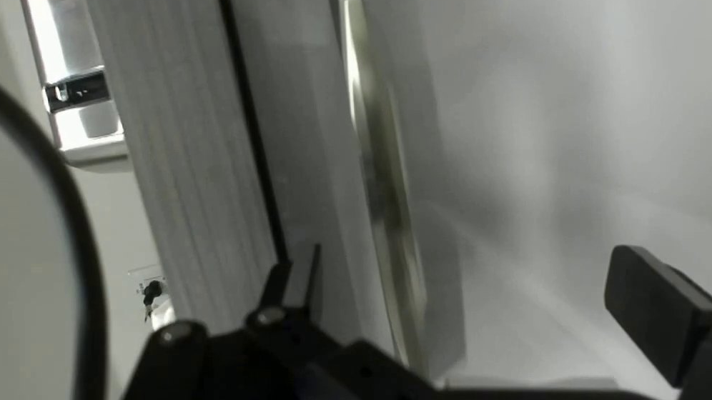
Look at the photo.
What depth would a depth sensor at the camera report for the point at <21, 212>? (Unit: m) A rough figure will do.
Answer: approximately 0.76 metres
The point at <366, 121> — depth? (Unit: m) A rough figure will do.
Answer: approximately 0.18 metres
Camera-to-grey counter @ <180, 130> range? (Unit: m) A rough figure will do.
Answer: approximately 0.16 metres
